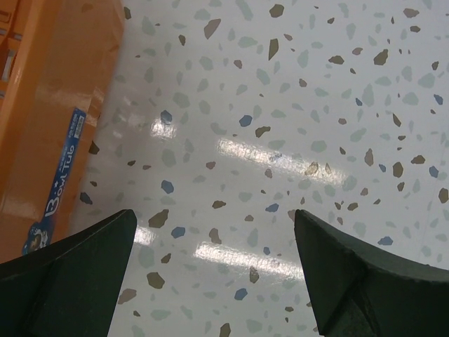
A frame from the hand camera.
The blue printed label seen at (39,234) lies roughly 14.5 cm from the fingertips.
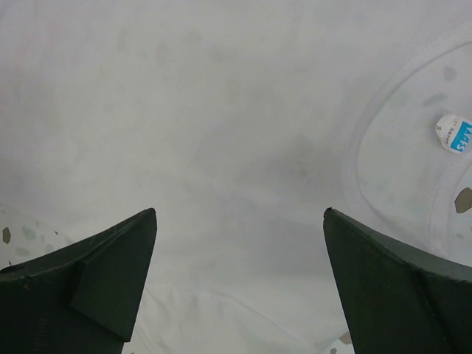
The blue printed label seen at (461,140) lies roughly 18.5 cm from the fingertips.
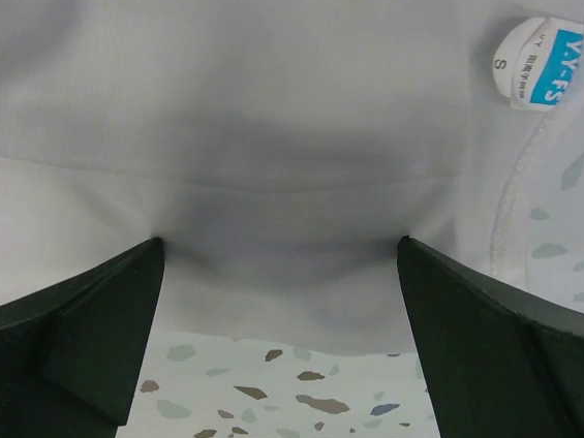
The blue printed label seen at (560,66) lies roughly 10.6 cm from the fingertips.
